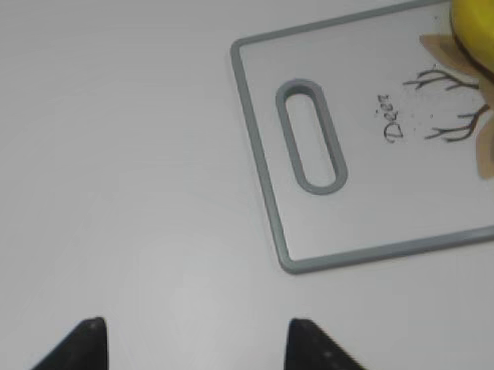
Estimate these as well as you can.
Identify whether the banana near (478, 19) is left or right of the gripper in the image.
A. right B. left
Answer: A
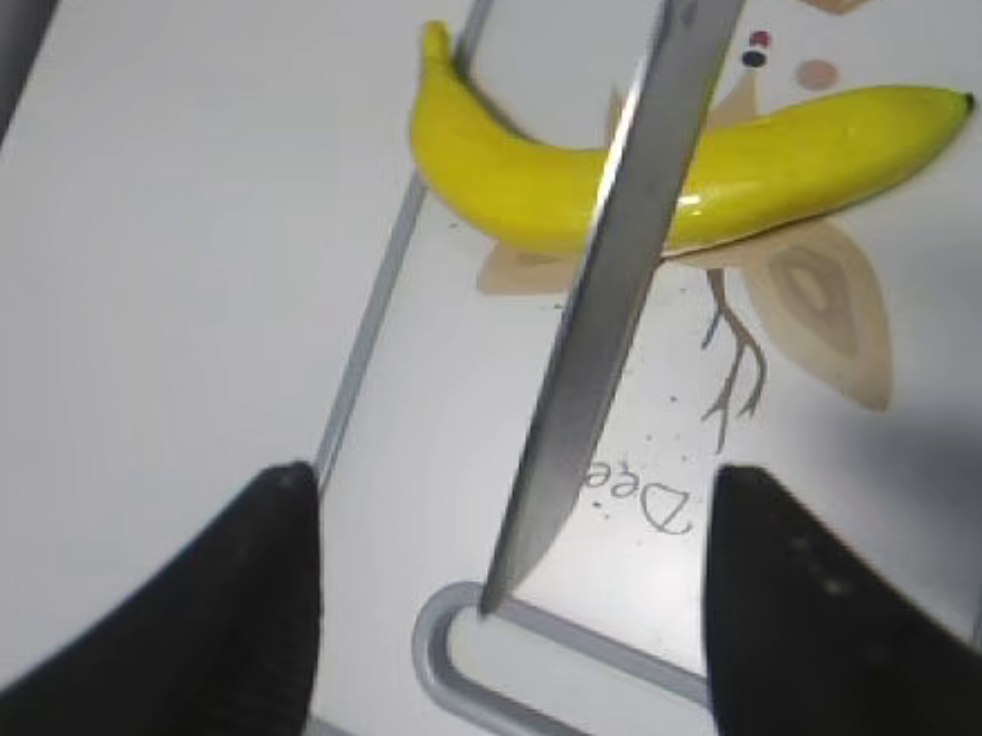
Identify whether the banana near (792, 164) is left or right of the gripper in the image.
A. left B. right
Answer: B
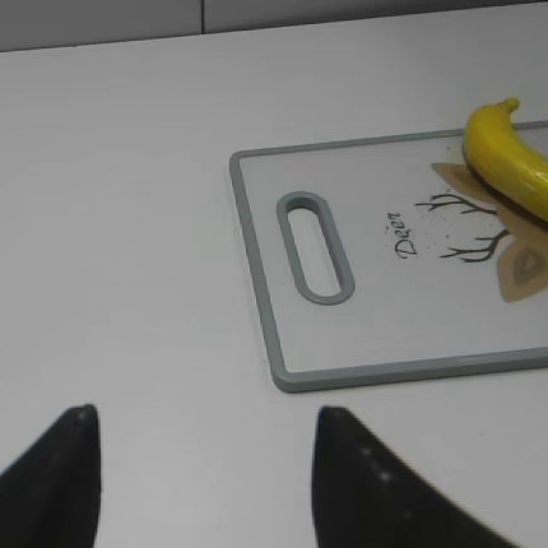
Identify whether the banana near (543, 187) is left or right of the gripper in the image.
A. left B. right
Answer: B
